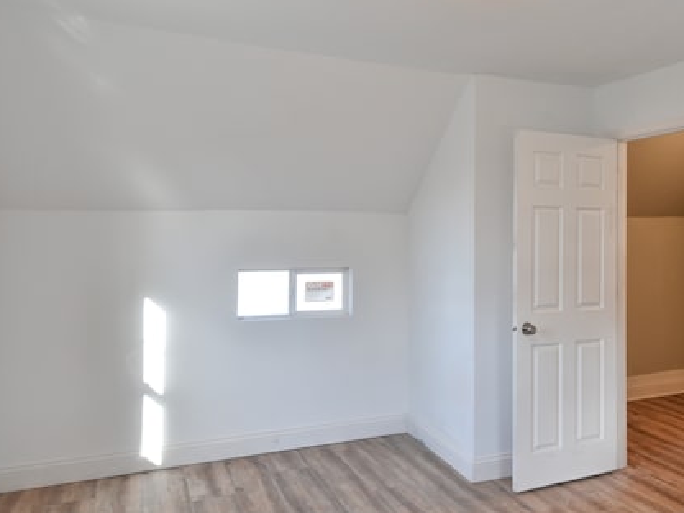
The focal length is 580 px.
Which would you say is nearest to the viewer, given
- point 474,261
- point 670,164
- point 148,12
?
point 148,12

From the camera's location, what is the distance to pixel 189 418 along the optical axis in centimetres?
400

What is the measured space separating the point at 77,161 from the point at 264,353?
1714 mm

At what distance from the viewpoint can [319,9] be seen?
8.41ft

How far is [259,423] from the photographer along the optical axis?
13.7 feet

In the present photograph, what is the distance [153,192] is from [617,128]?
9.91 ft

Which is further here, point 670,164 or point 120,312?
point 670,164

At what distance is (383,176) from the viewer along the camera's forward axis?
406 cm

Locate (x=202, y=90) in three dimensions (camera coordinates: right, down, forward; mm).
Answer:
(-769, -927, 3270)

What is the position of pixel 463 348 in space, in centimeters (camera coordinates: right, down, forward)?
(78, 58, 366)

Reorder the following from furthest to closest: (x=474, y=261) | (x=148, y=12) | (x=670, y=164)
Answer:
(x=670, y=164)
(x=474, y=261)
(x=148, y=12)

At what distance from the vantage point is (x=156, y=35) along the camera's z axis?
2.97 meters

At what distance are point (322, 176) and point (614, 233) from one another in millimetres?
1984

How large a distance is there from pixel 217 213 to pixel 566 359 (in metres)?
2.47

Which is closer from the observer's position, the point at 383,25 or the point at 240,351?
the point at 383,25

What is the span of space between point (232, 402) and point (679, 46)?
3514 mm

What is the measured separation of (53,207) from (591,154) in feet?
11.0

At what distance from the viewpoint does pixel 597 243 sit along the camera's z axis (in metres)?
3.57

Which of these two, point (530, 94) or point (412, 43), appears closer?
point (412, 43)

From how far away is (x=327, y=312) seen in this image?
4313 millimetres

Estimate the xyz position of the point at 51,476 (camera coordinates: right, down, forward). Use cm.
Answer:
(-171, 130, 372)

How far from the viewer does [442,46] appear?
3026 mm

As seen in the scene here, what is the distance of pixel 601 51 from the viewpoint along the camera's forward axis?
9.81 ft
